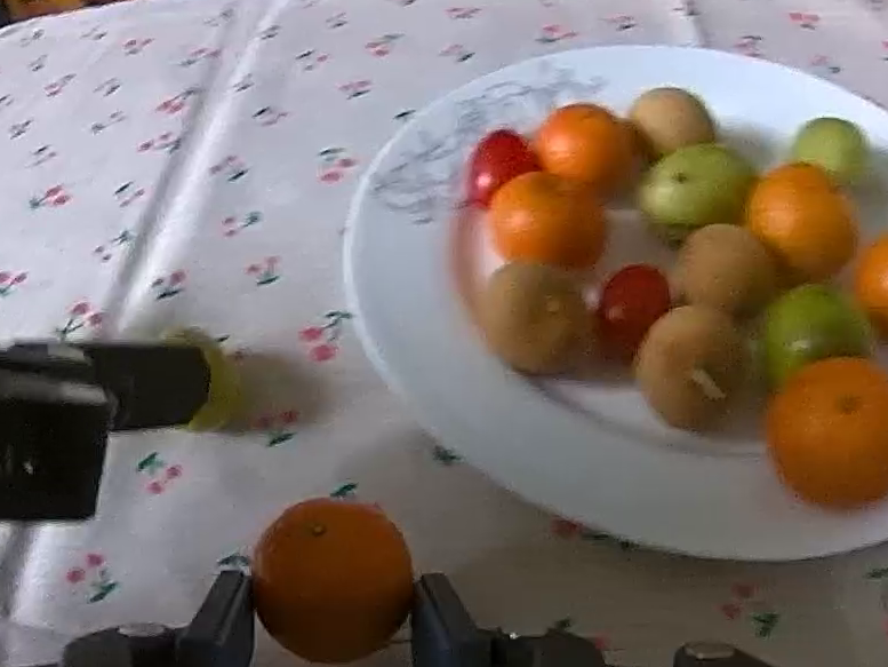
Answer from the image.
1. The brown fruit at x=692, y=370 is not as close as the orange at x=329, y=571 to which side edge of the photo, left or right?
left
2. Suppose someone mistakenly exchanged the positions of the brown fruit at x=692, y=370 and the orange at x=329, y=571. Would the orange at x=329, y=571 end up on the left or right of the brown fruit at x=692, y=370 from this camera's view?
right
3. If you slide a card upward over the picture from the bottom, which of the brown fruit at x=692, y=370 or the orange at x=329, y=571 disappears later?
the brown fruit
